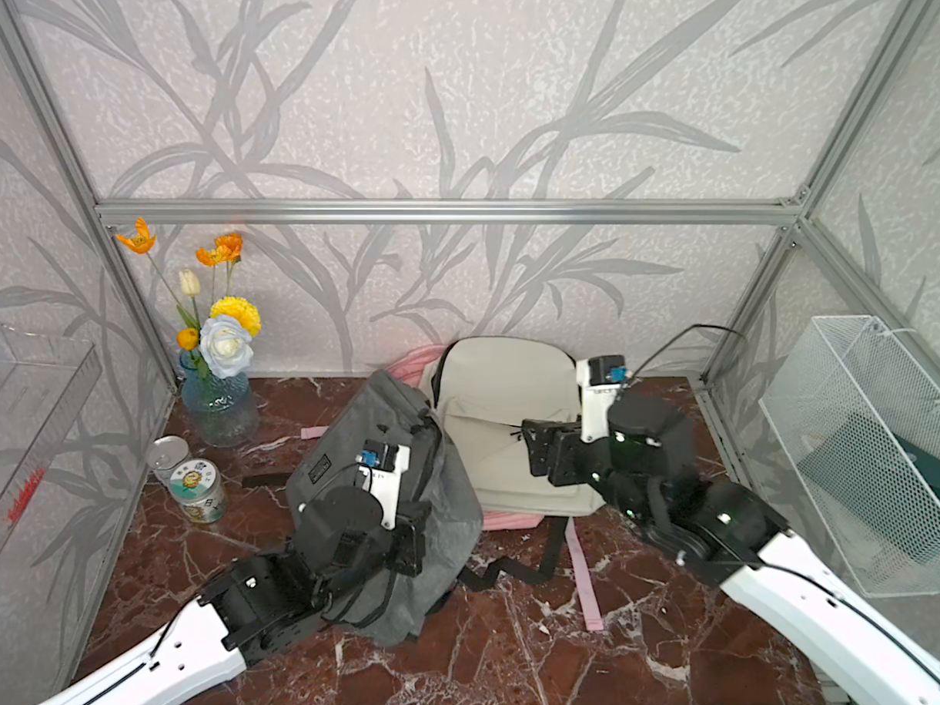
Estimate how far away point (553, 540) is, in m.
0.98
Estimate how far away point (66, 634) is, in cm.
91.3
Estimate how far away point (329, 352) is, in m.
1.24
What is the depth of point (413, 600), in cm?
70.5
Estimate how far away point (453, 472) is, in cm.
77.5
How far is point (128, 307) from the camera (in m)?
1.09
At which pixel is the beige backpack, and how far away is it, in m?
(488, 396), 1.096 m
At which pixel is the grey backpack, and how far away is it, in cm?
(401, 608), 72.1 cm
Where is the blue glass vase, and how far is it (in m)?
(222, 411), 1.043 m
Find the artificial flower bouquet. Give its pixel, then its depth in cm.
(222, 338), 81.7 cm
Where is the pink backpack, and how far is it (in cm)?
(414, 365), 118.6 cm
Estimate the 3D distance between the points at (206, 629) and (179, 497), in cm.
53.3
